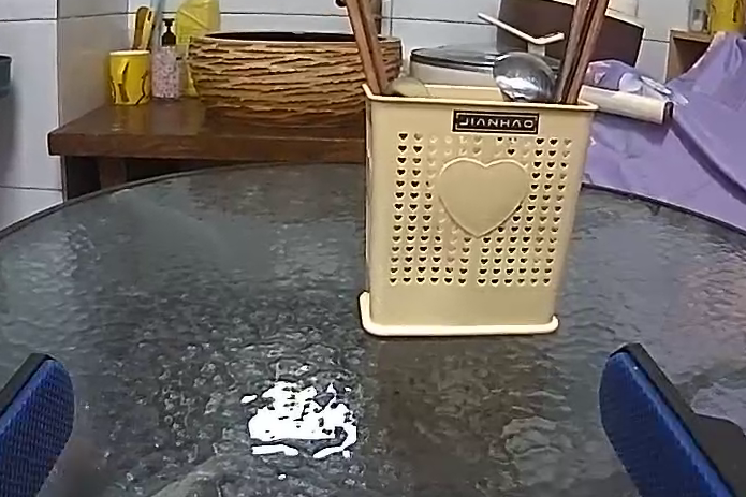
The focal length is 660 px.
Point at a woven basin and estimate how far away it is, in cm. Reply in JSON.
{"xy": [292, 77], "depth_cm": 102.8}
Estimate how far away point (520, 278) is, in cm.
41.2
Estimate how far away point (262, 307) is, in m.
0.457
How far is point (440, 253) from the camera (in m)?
0.406
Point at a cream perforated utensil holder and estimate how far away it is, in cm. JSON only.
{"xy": [472, 220], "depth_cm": 39.9}
